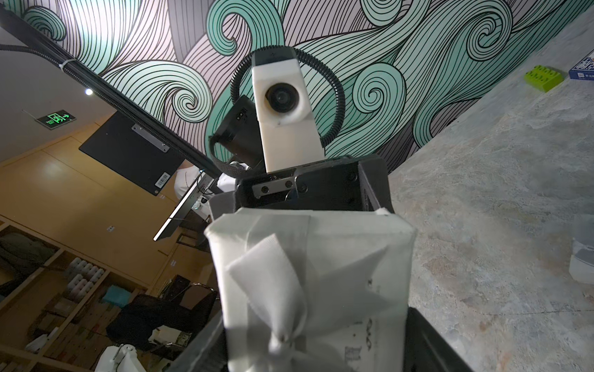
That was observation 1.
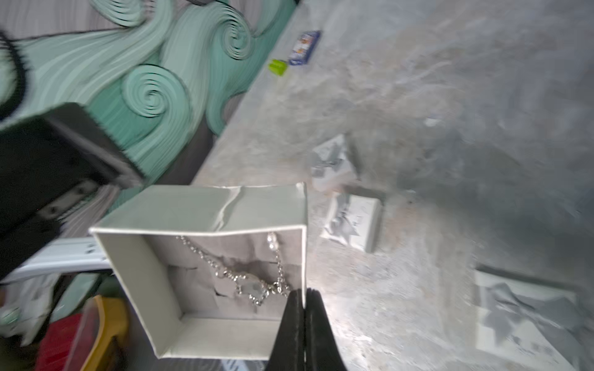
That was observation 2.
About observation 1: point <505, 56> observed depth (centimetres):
58.1
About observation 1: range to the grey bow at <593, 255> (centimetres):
25.3
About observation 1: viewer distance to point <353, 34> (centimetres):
57.4
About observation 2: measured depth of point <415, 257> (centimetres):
28.3
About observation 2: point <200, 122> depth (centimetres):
67.5
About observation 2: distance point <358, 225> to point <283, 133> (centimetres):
28.1
